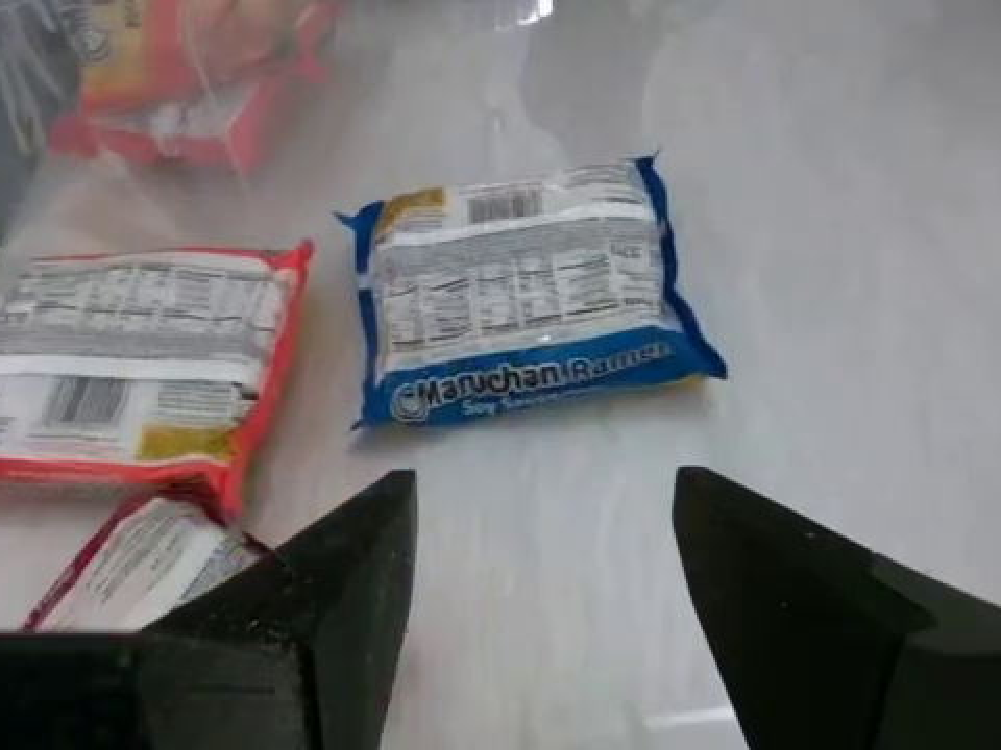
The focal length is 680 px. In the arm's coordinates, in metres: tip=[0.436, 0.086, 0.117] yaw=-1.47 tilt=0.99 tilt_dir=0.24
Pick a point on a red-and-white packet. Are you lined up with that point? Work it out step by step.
Red-and-white packet: at (124, 376)
Spot straight below the gripper: (592, 660)
Offset right in the image ≈ -0.160 m
Offset up in the image ≈ 0.096 m
Image right, in the arm's axes = (cos(yaw), sin(yaw)) = (cos(-1.47), sin(-1.47)) = (0.101, -0.995)
Image up, in the arm's axes = (-sin(yaw), cos(yaw)) = (0.995, 0.101)
Move = offset right * image right + offset up * image up = -0.160 * (0.101, -0.995) + 0.096 * (0.995, 0.101) = (0.079, 0.169) m
Target = tip + move = (0.436, 0.086) + (0.079, 0.169) = (0.515, 0.255) m
Length of the move = sqrt(0.079^2 + 0.169^2) = 0.187 m
Lined up (within 0.02 m)? 0.187 >= 0.02, so no
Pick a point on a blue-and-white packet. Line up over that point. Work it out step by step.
Blue-and-white packet: at (528, 294)
Spot straight below the gripper: (592, 660)
Offset right in the image ≈ -0.009 m
Offset up in the image ≈ 0.119 m
Image right, in the arm's axes = (cos(yaw), sin(yaw)) = (cos(-1.47), sin(-1.47)) = (0.101, -0.995)
Image up, in the arm's axes = (-sin(yaw), cos(yaw)) = (0.995, 0.101)
Move = offset right * image right + offset up * image up = -0.009 * (0.101, -0.995) + 0.119 * (0.995, 0.101) = (0.117, 0.021) m
Target = tip + move = (0.436, 0.086) + (0.117, 0.021) = (0.553, 0.107) m
Length of the move = sqrt(0.117^2 + 0.021^2) = 0.119 m
Lined up before the move (within 0.02 m)? 0.119 >= 0.02, so no
